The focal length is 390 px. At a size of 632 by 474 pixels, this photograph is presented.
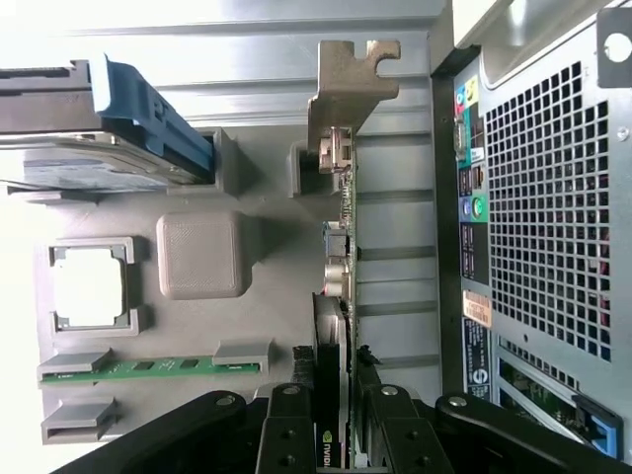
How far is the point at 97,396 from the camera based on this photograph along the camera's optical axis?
0.266 m

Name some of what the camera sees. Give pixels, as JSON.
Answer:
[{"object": "gpu", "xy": [341, 248]}]

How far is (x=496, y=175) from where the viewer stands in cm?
21.2

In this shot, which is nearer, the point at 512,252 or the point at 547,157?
the point at 547,157

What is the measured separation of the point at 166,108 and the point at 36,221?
0.574ft

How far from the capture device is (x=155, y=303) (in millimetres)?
264

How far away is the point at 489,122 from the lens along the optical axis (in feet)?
0.700

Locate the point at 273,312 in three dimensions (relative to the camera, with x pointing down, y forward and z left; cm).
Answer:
(4.9, 27.0, 2.9)

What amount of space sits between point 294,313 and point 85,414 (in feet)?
0.498

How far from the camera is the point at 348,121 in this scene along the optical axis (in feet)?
0.441

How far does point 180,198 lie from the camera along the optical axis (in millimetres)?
260

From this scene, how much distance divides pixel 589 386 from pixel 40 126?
8.22 inches

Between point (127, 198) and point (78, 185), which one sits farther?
point (127, 198)

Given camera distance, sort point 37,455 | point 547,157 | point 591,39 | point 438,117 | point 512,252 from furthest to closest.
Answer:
point 37,455 > point 438,117 > point 512,252 > point 547,157 > point 591,39

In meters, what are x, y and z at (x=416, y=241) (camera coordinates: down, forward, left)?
(0.000, 0.276, -0.072)

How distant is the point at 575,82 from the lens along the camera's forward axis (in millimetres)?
147

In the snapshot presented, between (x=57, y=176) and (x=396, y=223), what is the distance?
202 mm

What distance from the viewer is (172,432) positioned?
86 millimetres
